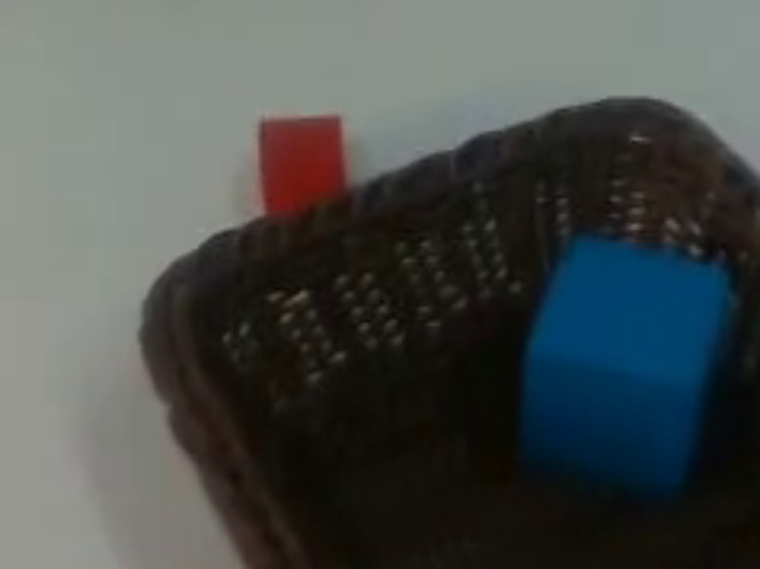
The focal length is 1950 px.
Would a 9.1 centimeters slot accommodate the large block widthwise? Answer in JSON. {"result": true}
Depth reading at the large block? Measure in cm. Answer in JSON. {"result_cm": 54.6}
How far away does the basket sit from the point where this was shot? Measure in cm. Answer in JSON. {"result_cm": 53.7}
